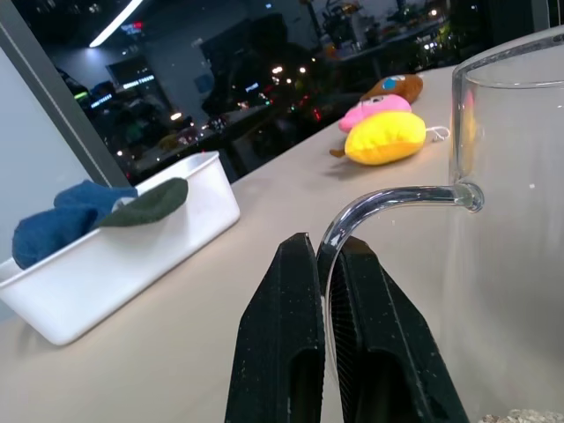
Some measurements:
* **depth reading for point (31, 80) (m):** 0.65
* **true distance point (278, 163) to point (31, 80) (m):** 0.50
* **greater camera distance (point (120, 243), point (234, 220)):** point (234, 220)
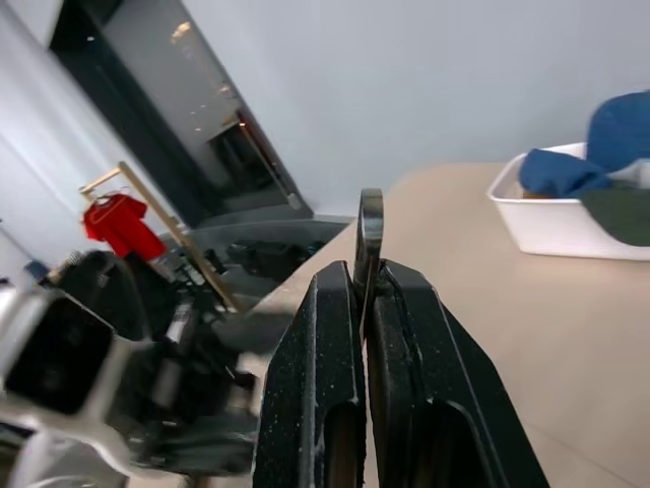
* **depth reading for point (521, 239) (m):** 0.45
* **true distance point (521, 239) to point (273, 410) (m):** 0.46
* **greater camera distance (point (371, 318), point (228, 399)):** point (228, 399)
